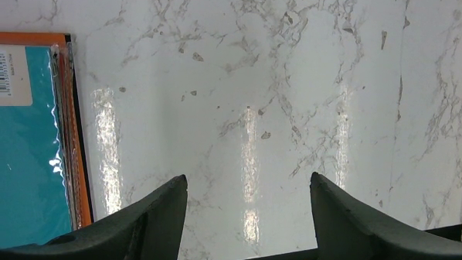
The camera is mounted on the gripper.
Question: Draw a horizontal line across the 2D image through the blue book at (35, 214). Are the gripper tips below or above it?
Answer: Above

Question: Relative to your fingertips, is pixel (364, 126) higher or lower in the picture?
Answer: Higher

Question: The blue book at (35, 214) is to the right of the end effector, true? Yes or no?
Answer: No

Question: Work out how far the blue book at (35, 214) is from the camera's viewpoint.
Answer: 233 mm

